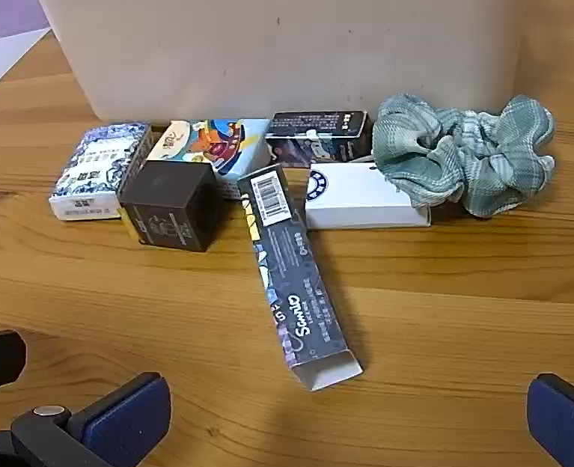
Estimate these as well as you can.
<question>Estimate the camera's range to the spot at (162,307). I need it in inches. No need to be exact.</question>
<answer>~10 inches</answer>
<question>Estimate the camera's range to the spot at (222,191). I need it in inches. No need to be exact.</question>
<answer>~12 inches</answer>
<question>Estimate the camera's range to the spot at (310,266). I need it in inches. No need to be exact.</question>
<answer>~9 inches</answer>
